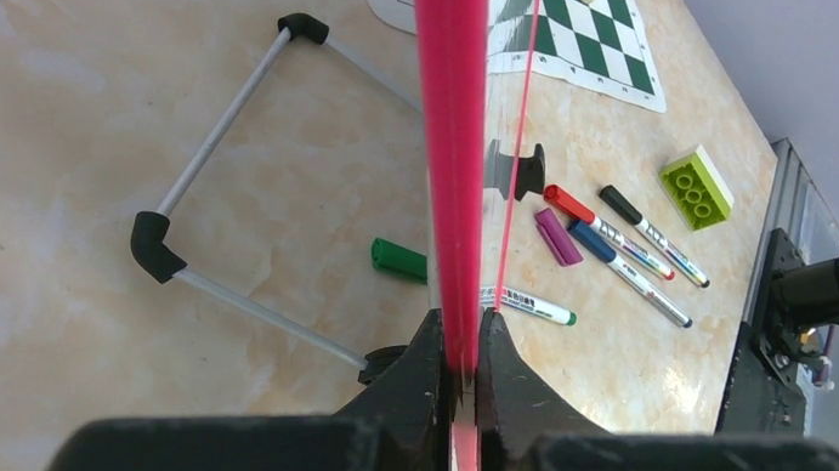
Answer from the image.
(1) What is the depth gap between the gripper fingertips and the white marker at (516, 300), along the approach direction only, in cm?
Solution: 9.3 centimeters
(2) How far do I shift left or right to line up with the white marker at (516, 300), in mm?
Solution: Right by 30 millimeters
